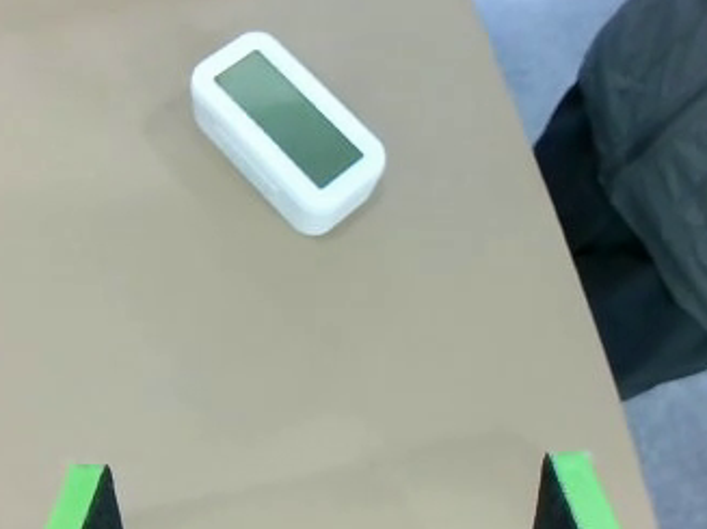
So which is further, the surface at x=377, y=33 or the surface at x=318, y=100?
A) the surface at x=377, y=33 B) the surface at x=318, y=100
A
Depth estimate for the surface at x=169, y=132, please.
A) 28 cm B) 104 cm C) 199 cm D) 54 cm
D
which of the surface at x=267, y=439 and the surface at x=697, y=178 does the camera see from farther away
A) the surface at x=267, y=439 B) the surface at x=697, y=178
B
distance from camera to the surface at x=178, y=128?
A) 55 cm B) 99 cm
A
From the viewpoint of this shot, is the surface at x=364, y=301 under 40 cm away?
A) Yes B) No
B
What's the spatial distance between the surface at x=377, y=33 and the surface at x=364, y=301?
A) 13 cm B) 22 cm
B
